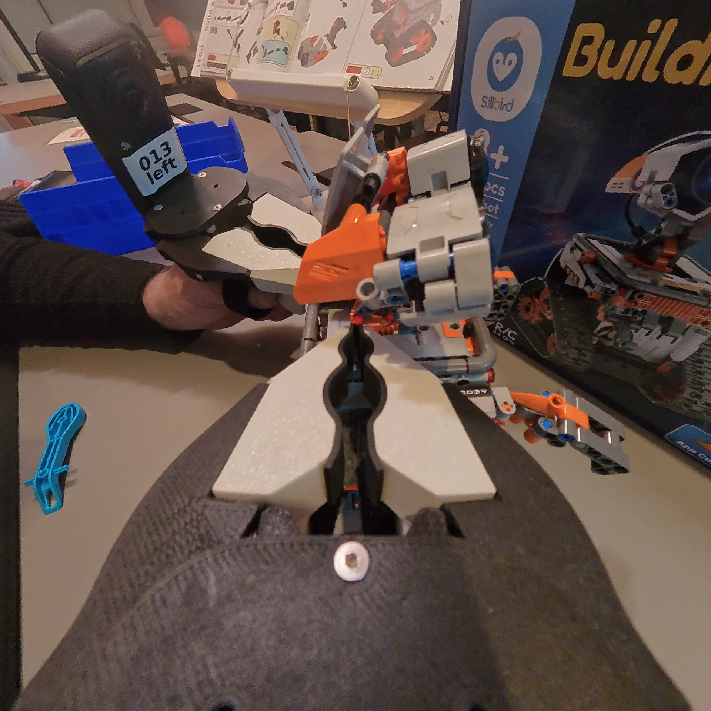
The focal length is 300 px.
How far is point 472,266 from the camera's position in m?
0.075

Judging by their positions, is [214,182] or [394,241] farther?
[214,182]

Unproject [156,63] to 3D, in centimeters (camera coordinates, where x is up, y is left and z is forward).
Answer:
(300.9, 205.4, 307.8)

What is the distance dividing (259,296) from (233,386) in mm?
123

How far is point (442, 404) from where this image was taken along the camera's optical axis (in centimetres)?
8.7

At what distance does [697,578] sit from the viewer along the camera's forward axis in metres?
0.171

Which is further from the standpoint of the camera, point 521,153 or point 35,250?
point 35,250

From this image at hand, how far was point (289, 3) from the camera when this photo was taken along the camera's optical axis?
1.018ft

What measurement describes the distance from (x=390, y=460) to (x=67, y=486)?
29.7 cm

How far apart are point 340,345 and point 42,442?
317 millimetres

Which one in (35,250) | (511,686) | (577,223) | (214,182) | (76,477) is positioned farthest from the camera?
(35,250)

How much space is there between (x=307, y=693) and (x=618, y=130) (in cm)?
23.3

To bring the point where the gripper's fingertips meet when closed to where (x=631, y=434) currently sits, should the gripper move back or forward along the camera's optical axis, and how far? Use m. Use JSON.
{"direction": "forward", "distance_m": 0.073}

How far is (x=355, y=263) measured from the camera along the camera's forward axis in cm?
9.7

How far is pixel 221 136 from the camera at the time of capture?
1.796 feet

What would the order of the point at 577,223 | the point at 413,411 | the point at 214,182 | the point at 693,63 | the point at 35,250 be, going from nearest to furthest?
1. the point at 413,411
2. the point at 693,63
3. the point at 577,223
4. the point at 214,182
5. the point at 35,250

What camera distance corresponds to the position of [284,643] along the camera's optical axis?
0.041 meters

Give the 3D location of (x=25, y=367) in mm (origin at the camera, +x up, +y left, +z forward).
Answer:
(-13, 356, 321)

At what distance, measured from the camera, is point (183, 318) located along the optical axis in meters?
0.264

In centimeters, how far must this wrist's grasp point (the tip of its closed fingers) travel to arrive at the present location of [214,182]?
15.6

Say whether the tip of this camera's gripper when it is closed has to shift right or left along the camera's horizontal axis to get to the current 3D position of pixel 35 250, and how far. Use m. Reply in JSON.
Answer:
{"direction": "left", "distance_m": 0.323}

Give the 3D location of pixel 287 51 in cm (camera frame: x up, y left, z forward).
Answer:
(31.9, 7.2, 31.3)

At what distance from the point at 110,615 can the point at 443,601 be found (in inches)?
2.03

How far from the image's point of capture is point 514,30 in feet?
0.520

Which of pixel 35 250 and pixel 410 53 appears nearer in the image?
pixel 410 53

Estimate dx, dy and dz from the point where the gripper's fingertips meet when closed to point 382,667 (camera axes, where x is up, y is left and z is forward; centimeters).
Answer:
(-5.6, -0.3, -11.3)

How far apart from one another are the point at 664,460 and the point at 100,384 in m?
0.484
